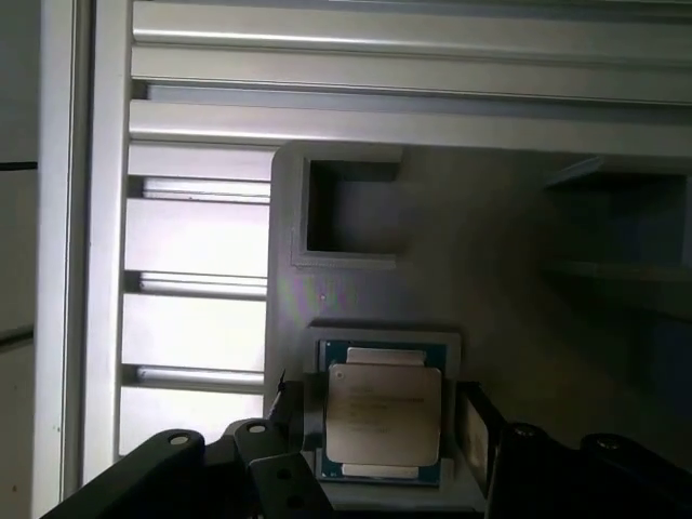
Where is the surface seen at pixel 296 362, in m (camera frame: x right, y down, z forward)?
(-0.020, 0.039, 0.170)

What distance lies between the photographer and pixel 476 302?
0.17 meters

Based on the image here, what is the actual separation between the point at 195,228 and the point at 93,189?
4.6cm

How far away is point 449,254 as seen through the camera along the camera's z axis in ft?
0.55

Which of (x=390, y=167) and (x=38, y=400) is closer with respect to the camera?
(x=390, y=167)

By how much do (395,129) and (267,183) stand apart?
0.184ft

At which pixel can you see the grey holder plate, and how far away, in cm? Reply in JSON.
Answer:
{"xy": [433, 239], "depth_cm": 16.8}

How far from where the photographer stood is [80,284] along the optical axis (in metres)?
0.18

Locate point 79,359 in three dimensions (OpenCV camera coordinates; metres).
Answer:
(-0.116, 0.041, 0.183)

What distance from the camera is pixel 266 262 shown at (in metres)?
0.18

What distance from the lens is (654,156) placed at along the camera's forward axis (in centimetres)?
17.0

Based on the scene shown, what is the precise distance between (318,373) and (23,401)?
3.946 ft

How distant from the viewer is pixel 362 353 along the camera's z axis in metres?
0.16

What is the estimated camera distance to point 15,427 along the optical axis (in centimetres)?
103.7

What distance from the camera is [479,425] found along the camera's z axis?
0.12 m

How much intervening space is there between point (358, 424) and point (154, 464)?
0.08m

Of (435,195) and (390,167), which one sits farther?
(435,195)
